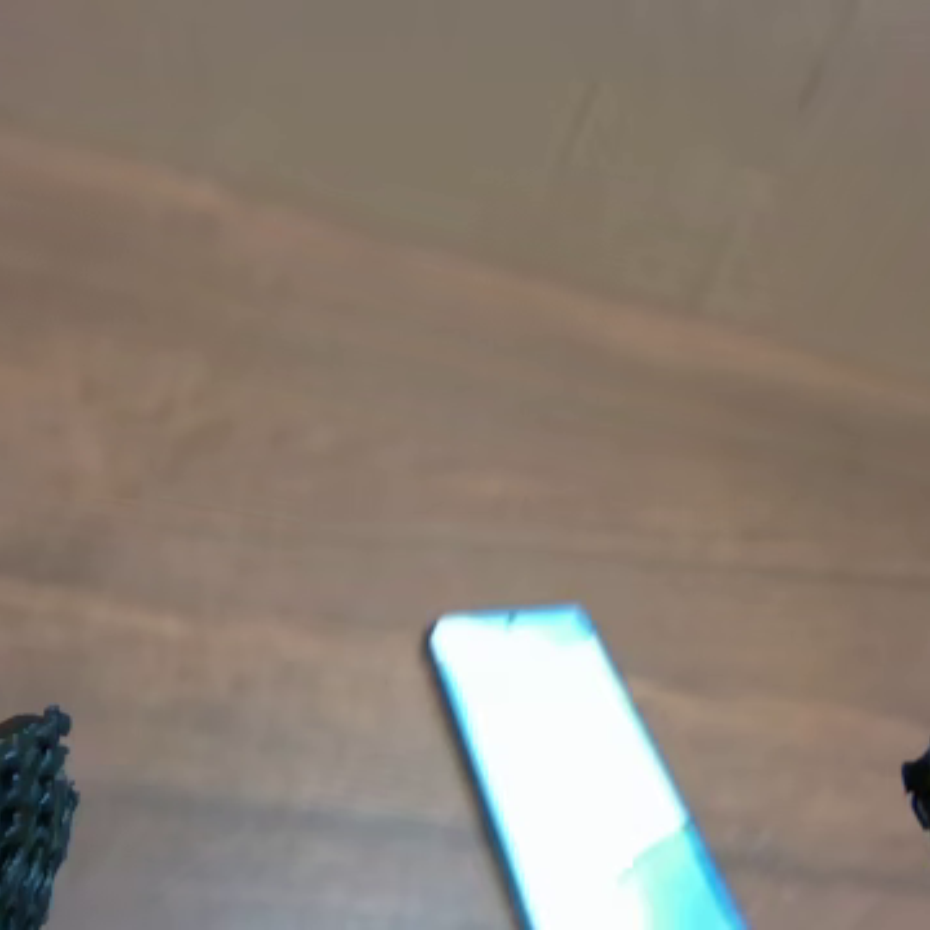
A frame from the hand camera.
claw alignment to the phone at (608, 864) (centimetres; positive means right and up): (4.8, -17.4)
forward gap from fingertips along the approach axis to the phone at (608, 864) (centimetres): 12.5
